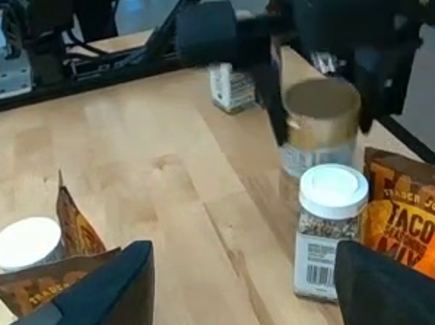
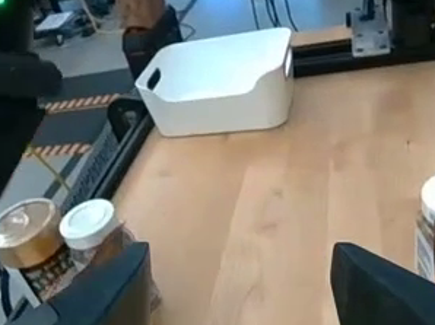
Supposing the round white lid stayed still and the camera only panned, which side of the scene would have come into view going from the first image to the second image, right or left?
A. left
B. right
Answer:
B
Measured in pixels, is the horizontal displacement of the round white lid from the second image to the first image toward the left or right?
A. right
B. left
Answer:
A
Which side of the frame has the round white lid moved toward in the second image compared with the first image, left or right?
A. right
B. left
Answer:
B
